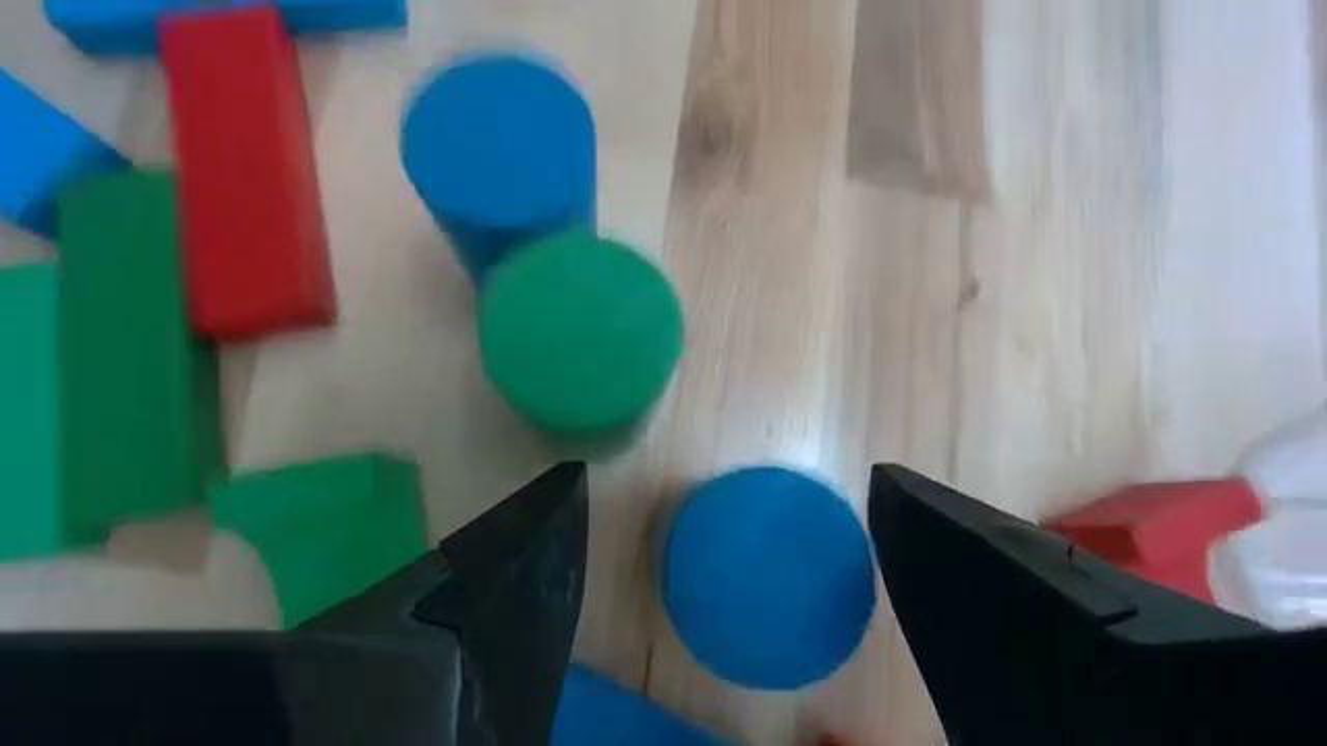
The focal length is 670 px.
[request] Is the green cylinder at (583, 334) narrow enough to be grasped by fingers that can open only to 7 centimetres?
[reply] Yes
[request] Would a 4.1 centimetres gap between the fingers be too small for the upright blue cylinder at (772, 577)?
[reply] No
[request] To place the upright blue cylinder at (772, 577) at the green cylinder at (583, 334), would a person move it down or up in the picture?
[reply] Up
